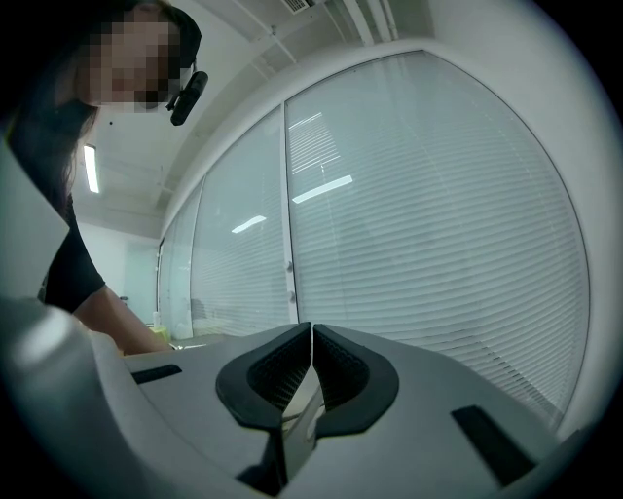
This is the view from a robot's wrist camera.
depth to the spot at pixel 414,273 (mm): 328
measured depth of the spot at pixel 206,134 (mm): 1583
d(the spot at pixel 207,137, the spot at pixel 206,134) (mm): 54
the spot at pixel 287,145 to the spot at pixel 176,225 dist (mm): 1966
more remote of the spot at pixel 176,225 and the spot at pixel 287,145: spot at pixel 176,225
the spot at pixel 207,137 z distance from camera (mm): 1633
